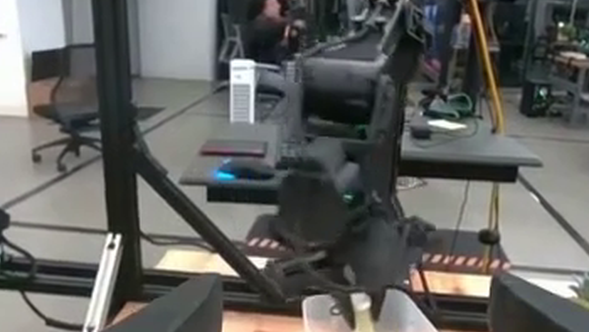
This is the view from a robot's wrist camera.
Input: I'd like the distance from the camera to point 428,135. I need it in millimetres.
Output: 1283 millimetres
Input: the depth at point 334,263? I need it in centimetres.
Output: 51.1 centimetres
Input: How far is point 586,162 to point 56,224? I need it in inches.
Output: 173.1 inches
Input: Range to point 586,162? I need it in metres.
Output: 4.881 metres
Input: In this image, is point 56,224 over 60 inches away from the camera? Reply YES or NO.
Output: YES
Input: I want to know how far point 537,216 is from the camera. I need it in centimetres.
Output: 350.7 centimetres
